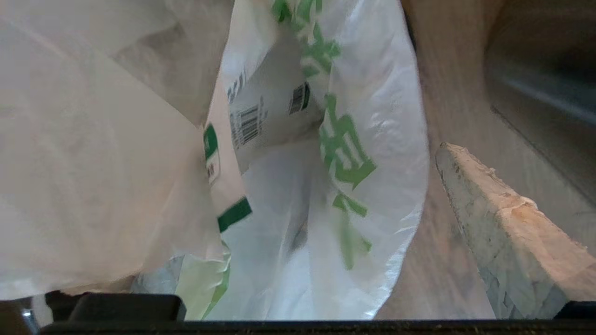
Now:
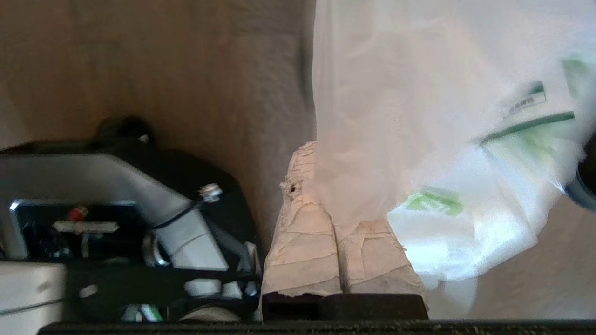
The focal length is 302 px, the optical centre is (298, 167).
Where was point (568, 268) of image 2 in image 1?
out of view
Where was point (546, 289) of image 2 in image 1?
out of view
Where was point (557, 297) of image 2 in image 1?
out of view
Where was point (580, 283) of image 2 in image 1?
out of view
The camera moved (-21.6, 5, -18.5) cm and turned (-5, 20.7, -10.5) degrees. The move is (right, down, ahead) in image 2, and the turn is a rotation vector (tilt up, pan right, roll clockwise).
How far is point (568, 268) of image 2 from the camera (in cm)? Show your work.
Same point in image 1: out of view, so can't triangulate
Depth ≈ 76.9 cm
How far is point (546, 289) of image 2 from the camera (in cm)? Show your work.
Same point in image 1: out of view, so can't triangulate
Depth ≈ 81.1 cm
